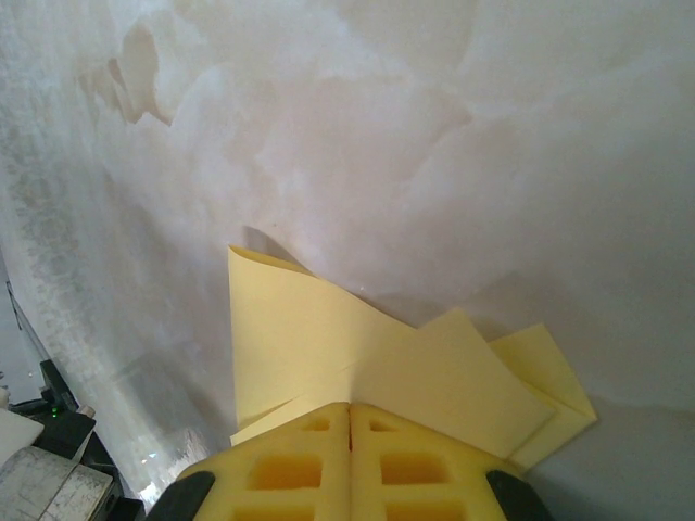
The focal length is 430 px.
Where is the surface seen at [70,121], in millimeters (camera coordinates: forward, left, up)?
(191, 126, 65)

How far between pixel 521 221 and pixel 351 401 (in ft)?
0.18

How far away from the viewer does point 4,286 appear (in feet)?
1.96

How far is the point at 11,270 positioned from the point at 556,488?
640mm

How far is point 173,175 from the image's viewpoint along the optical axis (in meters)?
0.13

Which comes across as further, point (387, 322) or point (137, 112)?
point (137, 112)

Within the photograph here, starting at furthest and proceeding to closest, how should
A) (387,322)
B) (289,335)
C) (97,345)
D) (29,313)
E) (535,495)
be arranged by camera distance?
(29,313)
(97,345)
(289,335)
(387,322)
(535,495)

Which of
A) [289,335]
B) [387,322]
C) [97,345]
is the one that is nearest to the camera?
[387,322]

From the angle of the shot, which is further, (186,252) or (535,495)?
(186,252)

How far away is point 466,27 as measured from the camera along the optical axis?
5.6 centimetres

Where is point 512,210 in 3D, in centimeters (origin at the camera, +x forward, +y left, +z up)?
(5.7, -2.2, 0.7)

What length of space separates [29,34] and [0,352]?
59.8 cm

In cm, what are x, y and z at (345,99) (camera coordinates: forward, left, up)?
(7.3, 0.0, 2.9)

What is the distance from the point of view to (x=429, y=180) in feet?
0.21

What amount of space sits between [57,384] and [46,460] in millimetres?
400

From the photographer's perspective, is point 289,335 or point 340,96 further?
point 289,335

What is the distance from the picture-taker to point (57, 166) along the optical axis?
0.23 meters

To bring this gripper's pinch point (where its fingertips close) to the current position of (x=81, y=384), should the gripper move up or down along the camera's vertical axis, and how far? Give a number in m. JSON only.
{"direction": "down", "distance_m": 0.066}

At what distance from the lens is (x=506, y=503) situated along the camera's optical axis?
0.185ft

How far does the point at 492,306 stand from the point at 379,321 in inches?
0.92

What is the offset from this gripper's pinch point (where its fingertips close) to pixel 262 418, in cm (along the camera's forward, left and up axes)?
(2.6, 2.5, -0.8)

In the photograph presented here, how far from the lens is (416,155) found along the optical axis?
2.61 inches

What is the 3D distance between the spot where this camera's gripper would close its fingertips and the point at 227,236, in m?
0.06

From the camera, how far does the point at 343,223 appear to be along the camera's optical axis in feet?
0.27

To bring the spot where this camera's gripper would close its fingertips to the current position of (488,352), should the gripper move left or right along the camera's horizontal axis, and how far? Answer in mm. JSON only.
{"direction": "right", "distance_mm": 21}

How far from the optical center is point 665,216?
4.6 centimetres

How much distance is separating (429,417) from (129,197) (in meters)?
0.14
